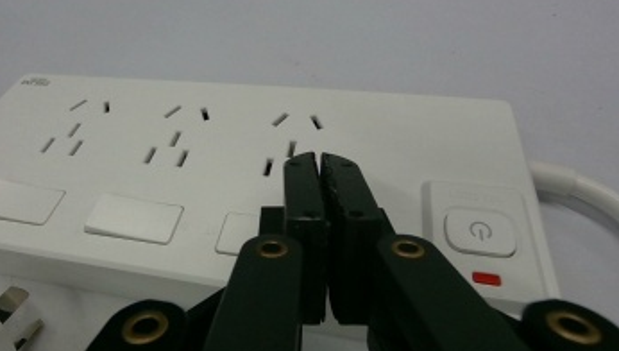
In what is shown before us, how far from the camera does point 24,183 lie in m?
0.130

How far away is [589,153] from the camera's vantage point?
16.0 cm

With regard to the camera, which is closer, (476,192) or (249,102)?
(476,192)

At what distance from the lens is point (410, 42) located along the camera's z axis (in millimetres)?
214

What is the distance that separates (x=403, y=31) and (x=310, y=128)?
0.116 meters

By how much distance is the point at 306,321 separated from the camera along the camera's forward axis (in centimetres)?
8.2

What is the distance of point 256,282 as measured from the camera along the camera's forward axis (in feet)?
0.208

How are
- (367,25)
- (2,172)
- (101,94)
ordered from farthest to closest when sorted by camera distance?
1. (367,25)
2. (101,94)
3. (2,172)

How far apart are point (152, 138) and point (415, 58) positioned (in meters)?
0.139

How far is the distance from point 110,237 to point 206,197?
0.031 metres

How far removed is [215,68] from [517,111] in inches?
5.87

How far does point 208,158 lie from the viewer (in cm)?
13.3

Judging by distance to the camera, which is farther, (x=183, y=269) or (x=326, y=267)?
(x=183, y=269)

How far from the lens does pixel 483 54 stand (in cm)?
20.3

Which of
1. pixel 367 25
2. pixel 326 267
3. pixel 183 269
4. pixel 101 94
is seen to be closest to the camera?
pixel 326 267

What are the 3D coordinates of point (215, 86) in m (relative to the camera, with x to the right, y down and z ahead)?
(-0.039, -0.037, 0.158)

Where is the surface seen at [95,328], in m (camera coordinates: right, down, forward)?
(-0.069, 0.049, 0.121)

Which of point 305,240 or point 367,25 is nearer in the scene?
point 305,240

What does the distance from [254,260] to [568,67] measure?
0.196 metres

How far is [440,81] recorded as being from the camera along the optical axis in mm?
191

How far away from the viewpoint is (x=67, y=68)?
214 millimetres

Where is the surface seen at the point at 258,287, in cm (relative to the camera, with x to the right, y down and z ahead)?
(-0.8, 1.8, 6.2)

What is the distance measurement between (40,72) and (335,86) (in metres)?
0.172
